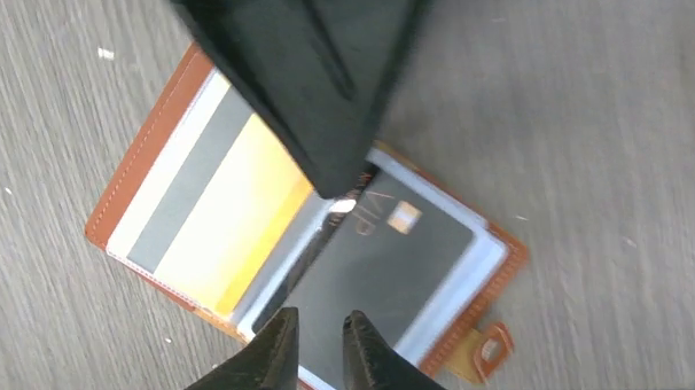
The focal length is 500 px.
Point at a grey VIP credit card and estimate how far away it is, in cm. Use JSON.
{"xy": [392, 251], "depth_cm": 19.8}
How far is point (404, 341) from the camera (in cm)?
20.4
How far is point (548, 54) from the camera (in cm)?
19.7
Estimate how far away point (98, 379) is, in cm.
22.4
